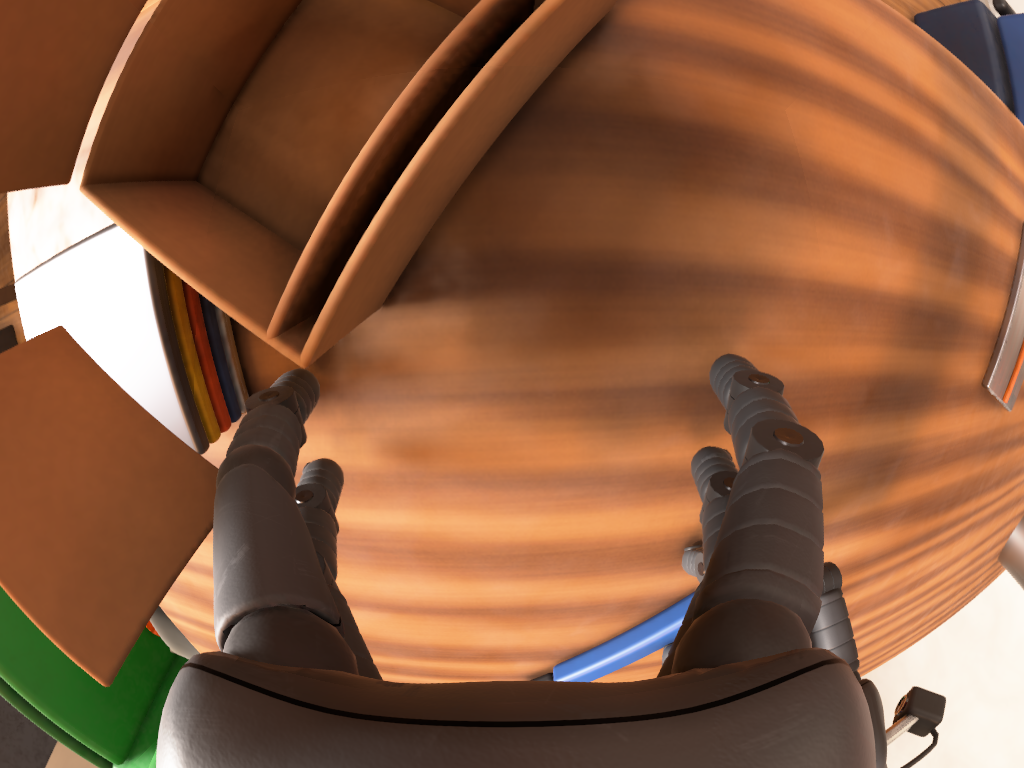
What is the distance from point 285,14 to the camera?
0.278 feet

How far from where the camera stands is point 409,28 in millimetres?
95

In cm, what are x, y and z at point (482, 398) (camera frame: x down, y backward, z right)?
(0.5, -15.2, -1.1)

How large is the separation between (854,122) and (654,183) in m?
0.110

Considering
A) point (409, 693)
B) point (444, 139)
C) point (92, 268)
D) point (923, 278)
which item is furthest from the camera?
point (923, 278)

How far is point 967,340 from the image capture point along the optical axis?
0.141 m

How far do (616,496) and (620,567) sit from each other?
5.1cm

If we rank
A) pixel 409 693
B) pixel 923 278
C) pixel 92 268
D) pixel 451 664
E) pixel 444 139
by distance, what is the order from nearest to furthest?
1. pixel 409 693
2. pixel 444 139
3. pixel 92 268
4. pixel 923 278
5. pixel 451 664

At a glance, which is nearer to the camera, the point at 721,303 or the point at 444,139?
the point at 444,139

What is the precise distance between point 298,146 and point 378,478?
137 millimetres

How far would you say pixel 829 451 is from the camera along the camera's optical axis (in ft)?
0.549

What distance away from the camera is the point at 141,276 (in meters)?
0.089

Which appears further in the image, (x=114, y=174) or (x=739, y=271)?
(x=739, y=271)

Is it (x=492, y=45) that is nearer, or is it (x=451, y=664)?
(x=492, y=45)

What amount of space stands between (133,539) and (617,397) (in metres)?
0.161

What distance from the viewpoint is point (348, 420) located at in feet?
0.508

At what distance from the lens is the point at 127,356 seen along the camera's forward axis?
100 mm

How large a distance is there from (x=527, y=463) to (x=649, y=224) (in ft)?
0.339

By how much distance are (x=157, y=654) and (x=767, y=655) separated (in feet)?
4.947

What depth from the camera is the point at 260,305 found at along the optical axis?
8.4cm

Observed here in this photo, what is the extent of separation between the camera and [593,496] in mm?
171

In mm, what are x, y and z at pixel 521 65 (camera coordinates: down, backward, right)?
(-69, -69, 2)

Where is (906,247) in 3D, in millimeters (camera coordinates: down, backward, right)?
(-67, -123, 194)
